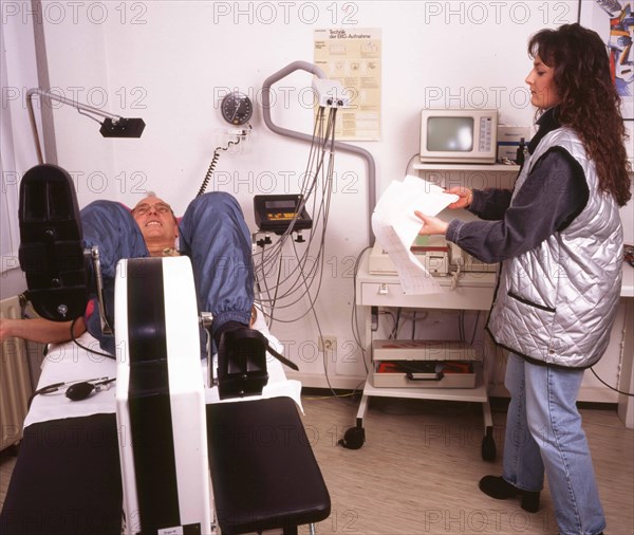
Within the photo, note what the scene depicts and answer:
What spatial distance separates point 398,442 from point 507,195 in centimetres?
108

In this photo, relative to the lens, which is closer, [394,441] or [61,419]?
[61,419]

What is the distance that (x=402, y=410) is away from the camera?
281cm

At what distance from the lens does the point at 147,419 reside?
100 cm

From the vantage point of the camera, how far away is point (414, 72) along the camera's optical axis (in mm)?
2650

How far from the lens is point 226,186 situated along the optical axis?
2910mm

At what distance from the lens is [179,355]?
103cm

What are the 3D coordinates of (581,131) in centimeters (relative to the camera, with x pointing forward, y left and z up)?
(164, -68, 35)

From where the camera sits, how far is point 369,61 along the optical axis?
8.72 ft

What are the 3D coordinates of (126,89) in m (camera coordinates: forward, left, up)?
(2.88, 0.86, 0.81)

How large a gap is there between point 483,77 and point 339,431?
157 centimetres

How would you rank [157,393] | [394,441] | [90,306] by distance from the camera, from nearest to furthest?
[157,393], [90,306], [394,441]

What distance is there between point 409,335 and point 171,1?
1.81m

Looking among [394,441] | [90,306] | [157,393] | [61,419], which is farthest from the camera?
[394,441]

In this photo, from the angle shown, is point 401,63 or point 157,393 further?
point 401,63

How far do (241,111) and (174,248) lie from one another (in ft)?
2.64

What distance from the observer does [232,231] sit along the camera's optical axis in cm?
182

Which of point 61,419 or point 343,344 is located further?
point 343,344

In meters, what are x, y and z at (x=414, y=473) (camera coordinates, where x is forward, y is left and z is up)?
(2.32, -0.36, -0.75)

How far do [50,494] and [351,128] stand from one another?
193cm

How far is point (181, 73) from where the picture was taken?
2818 mm

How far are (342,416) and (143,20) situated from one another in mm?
1944

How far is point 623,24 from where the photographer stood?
2.47 m
